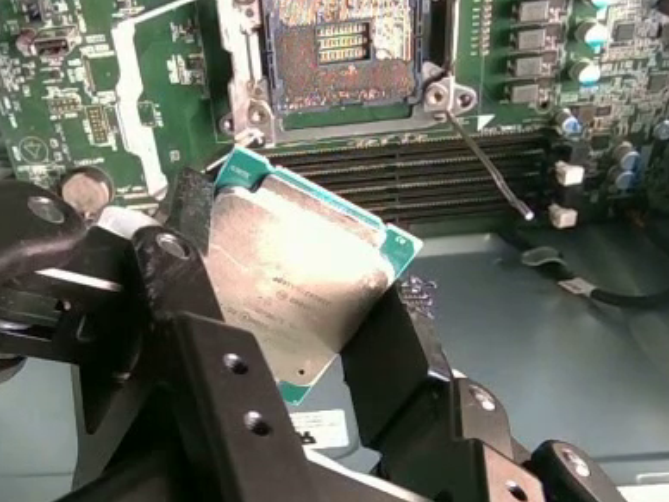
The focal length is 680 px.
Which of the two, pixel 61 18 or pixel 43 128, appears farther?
pixel 43 128

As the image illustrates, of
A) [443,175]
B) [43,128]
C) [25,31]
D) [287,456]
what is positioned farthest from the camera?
[443,175]

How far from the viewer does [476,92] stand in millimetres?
284

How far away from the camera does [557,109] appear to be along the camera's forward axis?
0.291 m

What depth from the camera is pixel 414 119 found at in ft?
0.939

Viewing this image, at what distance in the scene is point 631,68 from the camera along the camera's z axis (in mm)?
285

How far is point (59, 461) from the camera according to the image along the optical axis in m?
0.212

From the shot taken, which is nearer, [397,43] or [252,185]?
[252,185]

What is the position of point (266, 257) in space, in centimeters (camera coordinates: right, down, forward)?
(-1.4, 0.1, 14.2)

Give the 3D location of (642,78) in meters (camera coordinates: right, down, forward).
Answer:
(0.119, -0.067, 0.288)

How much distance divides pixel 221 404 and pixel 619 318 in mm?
228

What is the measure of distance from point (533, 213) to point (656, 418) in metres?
0.108

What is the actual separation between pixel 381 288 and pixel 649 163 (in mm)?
205

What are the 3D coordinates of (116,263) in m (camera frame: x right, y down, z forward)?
(-0.037, 0.002, 0.112)

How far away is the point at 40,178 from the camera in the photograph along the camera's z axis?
0.939 ft

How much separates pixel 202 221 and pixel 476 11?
180 mm

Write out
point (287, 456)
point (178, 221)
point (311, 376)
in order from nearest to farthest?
point (287, 456) → point (178, 221) → point (311, 376)

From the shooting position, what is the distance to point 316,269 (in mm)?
145

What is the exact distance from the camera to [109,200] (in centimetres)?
29.0

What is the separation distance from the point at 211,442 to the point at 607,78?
259 millimetres

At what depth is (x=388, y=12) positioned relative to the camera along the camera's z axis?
0.860 ft

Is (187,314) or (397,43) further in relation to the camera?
(397,43)
